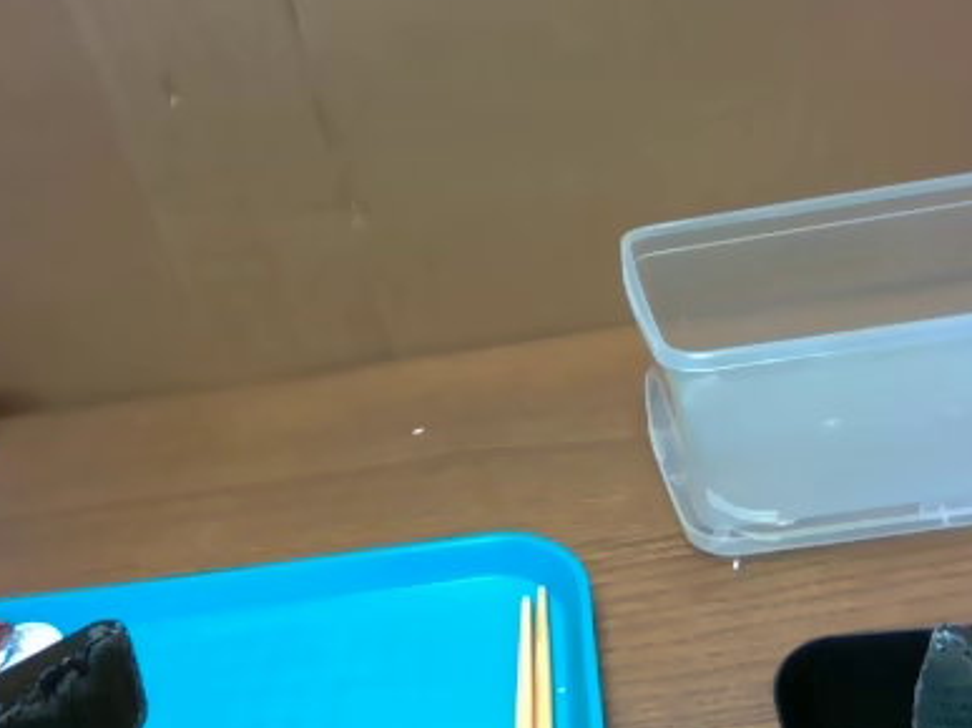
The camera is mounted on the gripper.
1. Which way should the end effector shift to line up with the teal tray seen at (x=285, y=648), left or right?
Left.
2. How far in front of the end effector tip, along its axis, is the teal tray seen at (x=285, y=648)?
Around 20.9 cm.
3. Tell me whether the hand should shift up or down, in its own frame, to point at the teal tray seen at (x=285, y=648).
Down.
